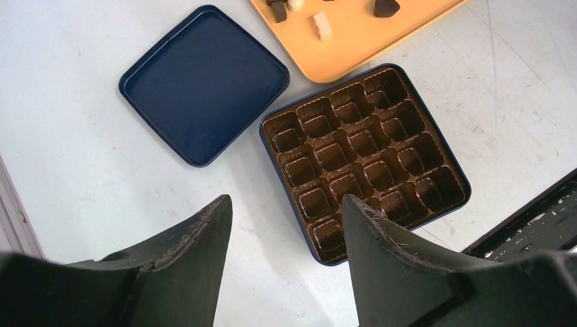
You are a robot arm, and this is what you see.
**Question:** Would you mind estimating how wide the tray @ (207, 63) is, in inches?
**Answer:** 7.6in

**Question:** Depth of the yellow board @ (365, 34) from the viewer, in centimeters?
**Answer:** 41.2cm

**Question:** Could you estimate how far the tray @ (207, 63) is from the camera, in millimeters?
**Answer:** 419mm

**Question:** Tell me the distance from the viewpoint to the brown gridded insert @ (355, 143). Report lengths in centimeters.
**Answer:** 36.9cm

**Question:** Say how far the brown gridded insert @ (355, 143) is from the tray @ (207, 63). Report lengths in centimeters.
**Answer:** 24.0cm

